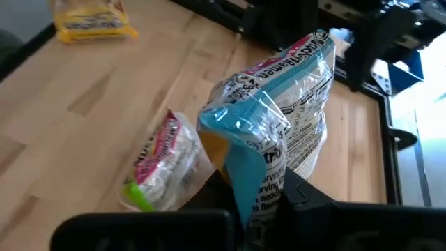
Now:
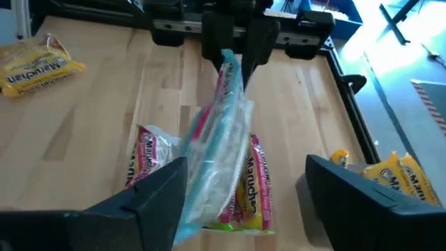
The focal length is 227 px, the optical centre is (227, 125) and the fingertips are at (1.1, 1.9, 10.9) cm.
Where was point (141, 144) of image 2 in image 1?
[163, 128]
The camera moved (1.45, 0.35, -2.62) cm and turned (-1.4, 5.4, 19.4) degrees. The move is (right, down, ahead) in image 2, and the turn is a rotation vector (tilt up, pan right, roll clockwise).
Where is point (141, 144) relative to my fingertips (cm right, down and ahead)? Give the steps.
Match in image 1: (163, 128)
Lens distortion: small
Without the rotation = (163, 128) rotated by (1.4, -5.4, -19.4) degrees = (144, 148)
Parallax in y = 148 - 144 = 4 px, too small to triangulate
Depth: about 30.7 cm
Right of the camera: about -11.8 cm
Down from the camera: about 2.6 cm
From the fingertips = (right, down, depth) - fingertips = (-11.8, 2.6, 30.7) - (1.1, 1.9, 10.9) = (-12.9, 0.7, 19.8) cm
Would closing now pinch that exact spot? no
